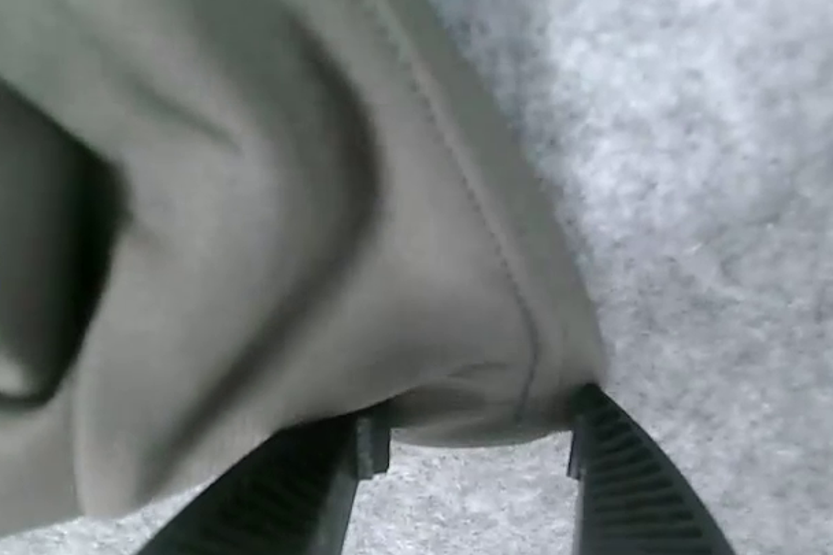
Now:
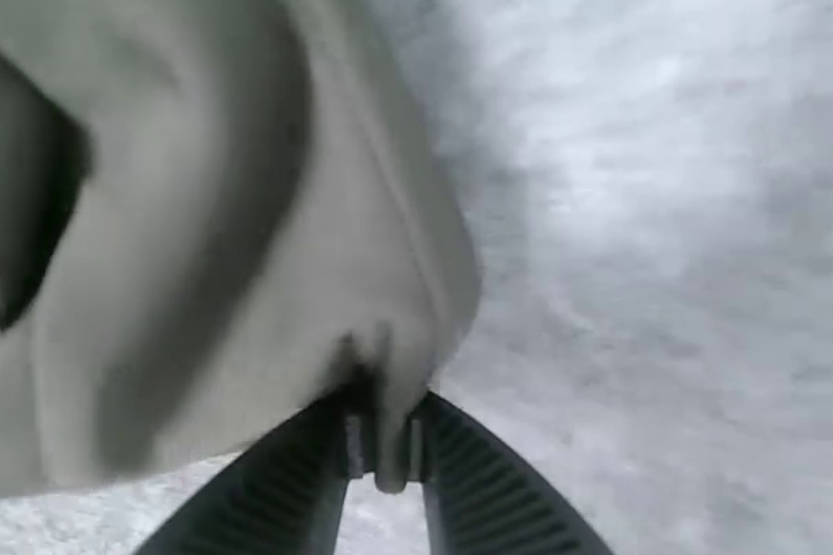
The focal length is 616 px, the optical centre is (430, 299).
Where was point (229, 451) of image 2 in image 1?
hidden
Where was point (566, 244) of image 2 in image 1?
[721, 202]
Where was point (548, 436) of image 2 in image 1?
[692, 422]
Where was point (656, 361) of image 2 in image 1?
[828, 332]
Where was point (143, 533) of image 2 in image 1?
hidden
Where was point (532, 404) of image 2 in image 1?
[673, 389]
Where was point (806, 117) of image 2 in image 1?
out of view
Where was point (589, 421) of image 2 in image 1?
[742, 404]
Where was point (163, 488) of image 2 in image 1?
hidden
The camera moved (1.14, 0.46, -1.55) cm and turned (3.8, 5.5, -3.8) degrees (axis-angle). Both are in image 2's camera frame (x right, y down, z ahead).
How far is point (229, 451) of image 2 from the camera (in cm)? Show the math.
In image 1: hidden, so can't triangulate
Estimated depth ≈ 14.0 cm
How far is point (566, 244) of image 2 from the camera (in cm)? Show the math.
In image 1: (721, 202)
Lens distortion: small
Corrected for the turn = (721, 202) rotated by (-3.8, -5.5, 3.8) degrees = (654, 263)
Parallax in x = 654 - 566 = 88 px
Pixels from centre = 654 - 430 = 224 px
Depth = (focal length · move right - pixels from centre · move ahead) / parallax = (616 · 1.14 - 224 · (-1.55)) / 88 = (702.24 - (-347.2)) / 88 = 1049.44 / 88 = 11.9 cm
